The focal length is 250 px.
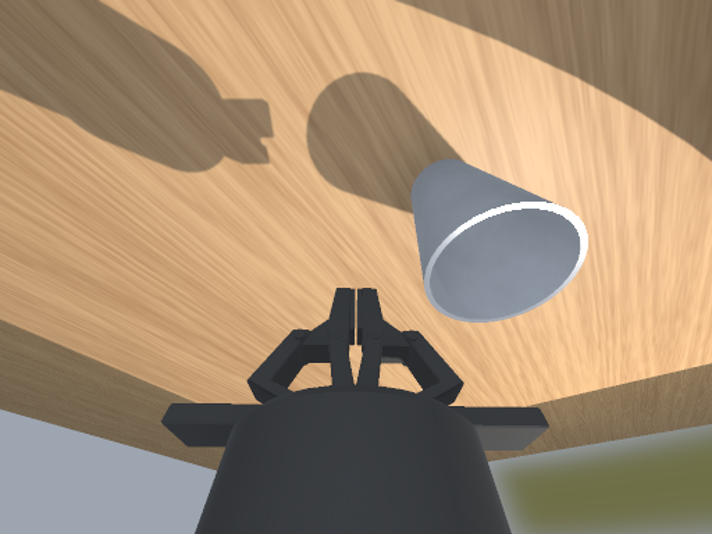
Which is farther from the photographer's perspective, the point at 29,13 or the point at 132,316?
the point at 132,316

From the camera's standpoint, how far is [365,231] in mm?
240

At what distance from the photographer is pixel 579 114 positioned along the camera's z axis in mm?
180

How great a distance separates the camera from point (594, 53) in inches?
6.29

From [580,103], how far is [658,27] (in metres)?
0.047

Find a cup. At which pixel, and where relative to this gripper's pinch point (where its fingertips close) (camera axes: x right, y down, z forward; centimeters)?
(495, 248), offset (10.0, -2.9, 4.7)

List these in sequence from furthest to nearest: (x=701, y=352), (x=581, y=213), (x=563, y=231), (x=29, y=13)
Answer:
(x=701, y=352), (x=581, y=213), (x=29, y=13), (x=563, y=231)

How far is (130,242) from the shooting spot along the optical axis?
24.9 centimetres

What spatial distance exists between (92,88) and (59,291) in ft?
0.828

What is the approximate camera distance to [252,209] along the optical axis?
8.92 inches

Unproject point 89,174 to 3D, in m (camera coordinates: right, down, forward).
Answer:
(-0.221, -0.077, 0.208)

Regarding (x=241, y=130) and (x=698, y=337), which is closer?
(x=241, y=130)

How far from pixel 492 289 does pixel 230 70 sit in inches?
8.88

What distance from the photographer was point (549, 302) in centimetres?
29.9

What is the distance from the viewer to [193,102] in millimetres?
177

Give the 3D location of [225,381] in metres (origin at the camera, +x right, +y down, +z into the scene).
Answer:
(-0.217, 0.191, 0.417)

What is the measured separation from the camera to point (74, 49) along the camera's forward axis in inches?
6.28
